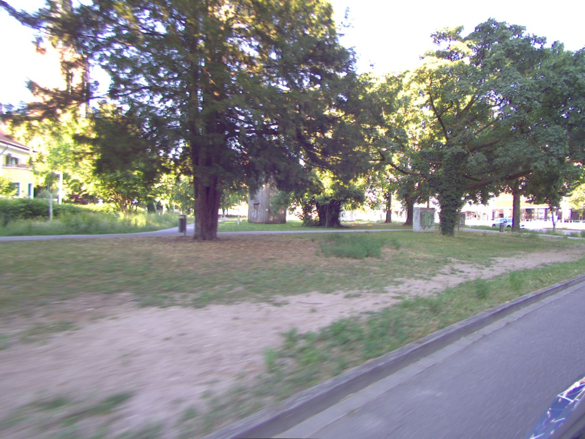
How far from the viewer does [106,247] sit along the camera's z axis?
9982 millimetres

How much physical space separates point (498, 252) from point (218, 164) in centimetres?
1067

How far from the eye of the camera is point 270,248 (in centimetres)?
1086

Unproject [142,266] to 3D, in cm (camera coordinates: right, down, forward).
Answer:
(-318, 94, 753)

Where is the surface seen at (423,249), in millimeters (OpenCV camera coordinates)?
(4683, 1025, 13252)

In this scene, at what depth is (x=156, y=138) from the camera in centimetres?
918

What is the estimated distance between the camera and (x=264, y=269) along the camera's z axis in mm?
7964

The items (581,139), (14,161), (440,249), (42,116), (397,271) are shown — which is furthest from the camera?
(14,161)

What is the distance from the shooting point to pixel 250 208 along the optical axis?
133ft

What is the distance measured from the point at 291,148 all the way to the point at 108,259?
19.9ft

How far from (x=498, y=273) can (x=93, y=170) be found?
36.6 ft

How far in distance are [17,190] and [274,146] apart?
4144 centimetres

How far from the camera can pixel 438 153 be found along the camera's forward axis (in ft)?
81.1

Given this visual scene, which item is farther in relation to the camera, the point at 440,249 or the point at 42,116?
the point at 440,249

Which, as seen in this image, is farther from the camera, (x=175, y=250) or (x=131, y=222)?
(x=131, y=222)

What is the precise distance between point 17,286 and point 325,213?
83.6 feet

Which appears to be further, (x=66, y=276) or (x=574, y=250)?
(x=574, y=250)

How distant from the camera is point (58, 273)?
6408 mm

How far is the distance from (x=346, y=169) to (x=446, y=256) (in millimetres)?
4031

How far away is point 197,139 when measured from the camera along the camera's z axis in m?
11.3

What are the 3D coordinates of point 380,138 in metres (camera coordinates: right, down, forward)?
(3.25, -2.91, 13.65)

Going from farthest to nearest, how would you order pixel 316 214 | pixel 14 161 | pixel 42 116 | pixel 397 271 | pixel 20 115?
pixel 14 161, pixel 316 214, pixel 42 116, pixel 20 115, pixel 397 271

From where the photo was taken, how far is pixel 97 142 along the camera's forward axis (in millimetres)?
8626
